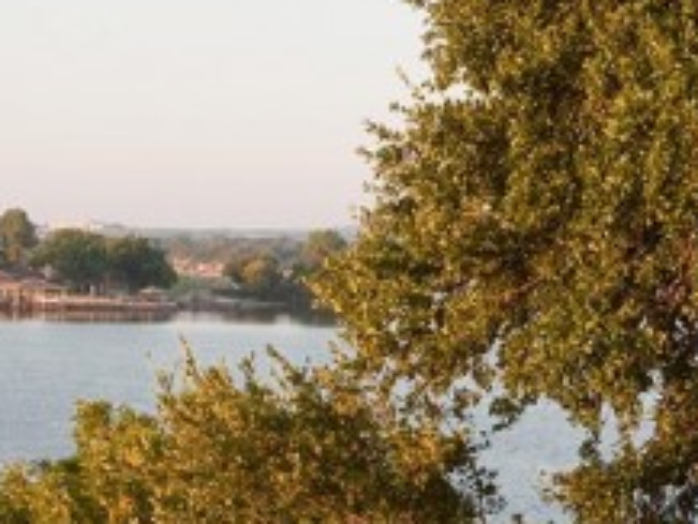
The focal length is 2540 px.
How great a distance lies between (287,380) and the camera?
46.7ft

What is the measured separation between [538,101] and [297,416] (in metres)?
2.40

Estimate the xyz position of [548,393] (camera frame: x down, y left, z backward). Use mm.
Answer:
(645, -971, -12423)

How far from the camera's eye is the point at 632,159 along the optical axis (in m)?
11.8

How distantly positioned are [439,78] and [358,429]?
203 centimetres

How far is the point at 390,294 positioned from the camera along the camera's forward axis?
13.1 m

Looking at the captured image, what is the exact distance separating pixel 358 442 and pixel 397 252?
3.61 feet

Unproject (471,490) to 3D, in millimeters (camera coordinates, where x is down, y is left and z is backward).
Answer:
(1254, -671, -14025)

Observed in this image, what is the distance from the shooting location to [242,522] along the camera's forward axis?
535 inches

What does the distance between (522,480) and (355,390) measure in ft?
95.4

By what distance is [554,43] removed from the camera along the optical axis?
1224cm

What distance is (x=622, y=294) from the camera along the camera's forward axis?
12204 millimetres

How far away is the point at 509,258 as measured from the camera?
1276 cm

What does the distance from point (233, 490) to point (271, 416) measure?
0.45m

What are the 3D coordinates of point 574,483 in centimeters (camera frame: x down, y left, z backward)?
(116, -117, -1329)

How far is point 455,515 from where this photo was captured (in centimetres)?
1358

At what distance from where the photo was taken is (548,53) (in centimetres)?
1223
